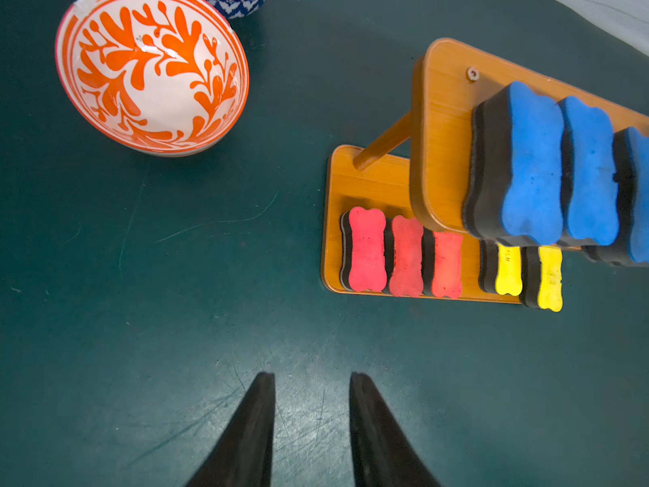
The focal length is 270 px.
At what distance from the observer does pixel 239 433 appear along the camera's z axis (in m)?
0.068

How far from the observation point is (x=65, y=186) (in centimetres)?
19.6

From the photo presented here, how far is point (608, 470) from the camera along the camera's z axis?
365mm

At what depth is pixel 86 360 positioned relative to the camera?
0.194 meters

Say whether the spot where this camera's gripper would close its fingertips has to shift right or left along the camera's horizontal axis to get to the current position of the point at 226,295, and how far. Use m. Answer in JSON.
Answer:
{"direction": "left", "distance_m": 0.080}

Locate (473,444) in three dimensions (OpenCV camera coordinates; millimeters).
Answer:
(156, 198, 300)

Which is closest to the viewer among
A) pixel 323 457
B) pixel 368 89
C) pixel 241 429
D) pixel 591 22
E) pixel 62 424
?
pixel 241 429

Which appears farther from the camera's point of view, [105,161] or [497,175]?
[105,161]

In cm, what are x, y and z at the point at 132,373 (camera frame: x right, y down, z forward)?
(-14.5, 9.2, 20.3)

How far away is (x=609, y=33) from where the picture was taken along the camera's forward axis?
18.15 inches

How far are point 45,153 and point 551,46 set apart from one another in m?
0.616

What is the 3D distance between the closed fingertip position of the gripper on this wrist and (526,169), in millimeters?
127

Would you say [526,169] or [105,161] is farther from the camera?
[105,161]

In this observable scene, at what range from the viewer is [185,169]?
0.740ft

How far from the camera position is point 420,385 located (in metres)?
0.284

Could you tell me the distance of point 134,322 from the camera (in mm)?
205

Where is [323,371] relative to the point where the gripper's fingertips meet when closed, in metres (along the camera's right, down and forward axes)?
(0.002, 0.061, 0.155)

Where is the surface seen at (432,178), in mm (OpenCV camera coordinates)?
(52, -30, 134)

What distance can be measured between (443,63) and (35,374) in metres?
0.317

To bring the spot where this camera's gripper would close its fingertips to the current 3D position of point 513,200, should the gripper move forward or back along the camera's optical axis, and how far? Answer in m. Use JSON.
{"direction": "forward", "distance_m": 0.024}

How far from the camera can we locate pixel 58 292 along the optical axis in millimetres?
190

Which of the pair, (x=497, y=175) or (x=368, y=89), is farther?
(x=368, y=89)

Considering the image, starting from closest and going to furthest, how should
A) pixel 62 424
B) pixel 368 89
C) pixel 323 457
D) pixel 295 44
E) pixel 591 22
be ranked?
pixel 62 424
pixel 323 457
pixel 295 44
pixel 368 89
pixel 591 22

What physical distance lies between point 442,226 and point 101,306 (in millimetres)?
239

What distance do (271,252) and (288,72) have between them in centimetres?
16.6

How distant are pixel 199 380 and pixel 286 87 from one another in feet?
0.842

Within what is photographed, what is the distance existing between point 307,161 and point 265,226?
73mm
